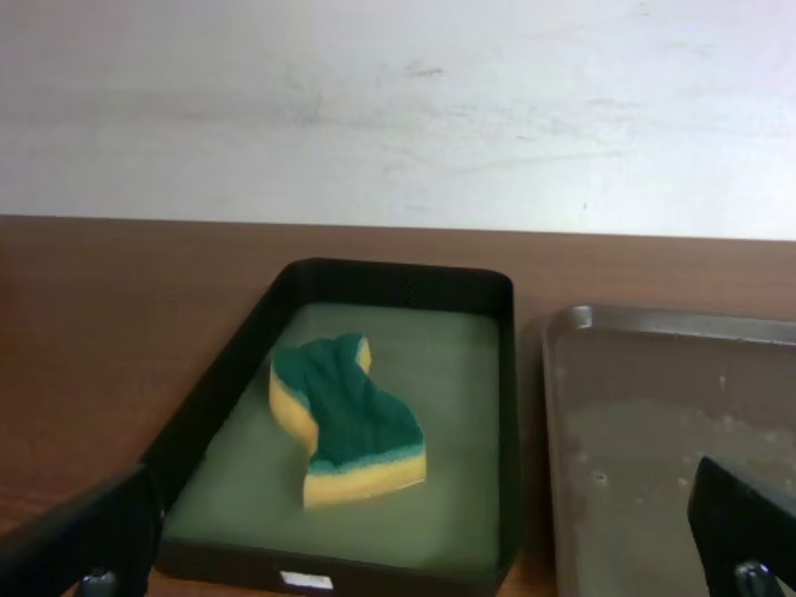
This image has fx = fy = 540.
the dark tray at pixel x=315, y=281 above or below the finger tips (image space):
above
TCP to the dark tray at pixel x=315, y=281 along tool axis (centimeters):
35.2
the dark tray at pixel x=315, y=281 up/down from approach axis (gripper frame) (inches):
down by 4.6
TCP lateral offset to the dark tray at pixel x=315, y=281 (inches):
left by 3.8
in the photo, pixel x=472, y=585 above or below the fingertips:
below
